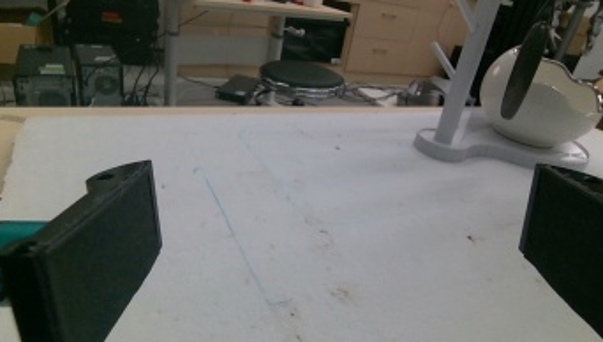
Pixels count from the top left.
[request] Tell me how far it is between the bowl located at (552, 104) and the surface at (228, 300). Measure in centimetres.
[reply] ~40.1 centimetres
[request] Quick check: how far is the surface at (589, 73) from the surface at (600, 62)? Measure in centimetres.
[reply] ~13.8 centimetres
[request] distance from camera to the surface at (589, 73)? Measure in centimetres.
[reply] ~383.9 centimetres
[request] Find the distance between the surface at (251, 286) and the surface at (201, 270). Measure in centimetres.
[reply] ~2.9 centimetres
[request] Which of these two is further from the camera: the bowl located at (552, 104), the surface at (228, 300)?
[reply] the bowl located at (552, 104)
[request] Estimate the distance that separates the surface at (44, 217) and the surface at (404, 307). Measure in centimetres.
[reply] ~21.9 centimetres
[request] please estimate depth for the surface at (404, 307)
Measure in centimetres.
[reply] ~21.7 centimetres
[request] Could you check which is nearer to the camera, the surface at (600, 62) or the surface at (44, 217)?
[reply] the surface at (44, 217)
